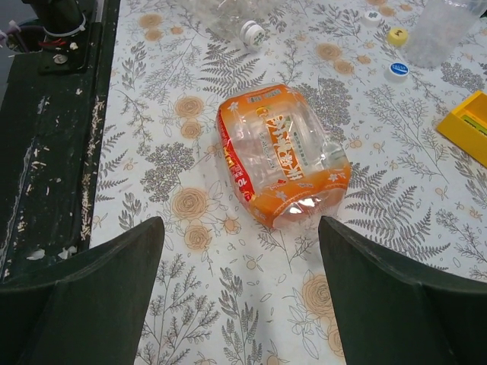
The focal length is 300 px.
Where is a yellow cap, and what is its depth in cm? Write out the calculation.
Position in the image: (398, 34)
Opposite edges: (387, 36), (407, 36)
Size in the image = 407 - 387 = 20 px
Physical size ≈ 3.0 cm
Distance from the camera = focal length * physical size / size in the image = 300 * 3.0 / 20 = 45.0 cm
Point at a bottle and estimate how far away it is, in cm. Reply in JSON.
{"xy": [230, 18], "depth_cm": 47.1}
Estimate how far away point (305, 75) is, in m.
0.440
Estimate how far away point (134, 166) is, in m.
0.363
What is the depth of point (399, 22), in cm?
50.5
